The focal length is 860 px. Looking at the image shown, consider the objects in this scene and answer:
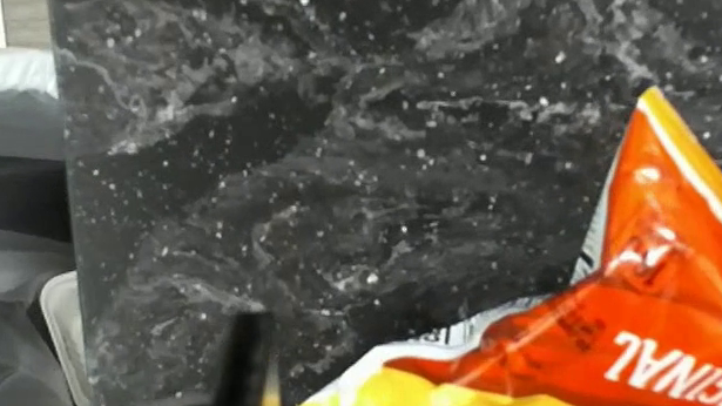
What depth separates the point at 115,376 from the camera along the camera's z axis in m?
0.276

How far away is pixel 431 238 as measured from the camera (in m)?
0.250

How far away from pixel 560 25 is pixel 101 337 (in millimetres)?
169

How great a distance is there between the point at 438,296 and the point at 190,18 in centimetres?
10.9

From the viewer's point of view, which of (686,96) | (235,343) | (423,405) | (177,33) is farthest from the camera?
(177,33)

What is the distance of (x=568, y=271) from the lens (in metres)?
0.243

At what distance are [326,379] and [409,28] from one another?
107mm

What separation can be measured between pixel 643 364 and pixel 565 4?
0.325ft

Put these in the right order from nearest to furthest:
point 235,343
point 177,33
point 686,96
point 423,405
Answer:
point 235,343 → point 423,405 → point 686,96 → point 177,33

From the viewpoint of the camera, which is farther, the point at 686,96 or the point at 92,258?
the point at 92,258

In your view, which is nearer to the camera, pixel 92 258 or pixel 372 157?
pixel 372 157

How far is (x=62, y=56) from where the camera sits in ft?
0.872

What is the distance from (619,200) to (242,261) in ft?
0.384

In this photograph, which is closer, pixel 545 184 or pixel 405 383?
pixel 405 383

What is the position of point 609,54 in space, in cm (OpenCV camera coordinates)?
(6.6, -3.9, 23.3)

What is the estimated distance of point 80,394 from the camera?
82.8 cm

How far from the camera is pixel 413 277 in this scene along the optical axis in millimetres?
252

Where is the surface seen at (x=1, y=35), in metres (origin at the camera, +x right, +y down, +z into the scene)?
(-0.510, -0.236, 1.234)

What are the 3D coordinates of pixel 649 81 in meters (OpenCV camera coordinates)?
(0.076, -0.032, 0.232)

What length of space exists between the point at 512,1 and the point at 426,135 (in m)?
0.042

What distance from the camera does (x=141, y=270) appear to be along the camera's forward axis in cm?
26.9

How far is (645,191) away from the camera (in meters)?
0.193

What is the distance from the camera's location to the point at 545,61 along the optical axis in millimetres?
237
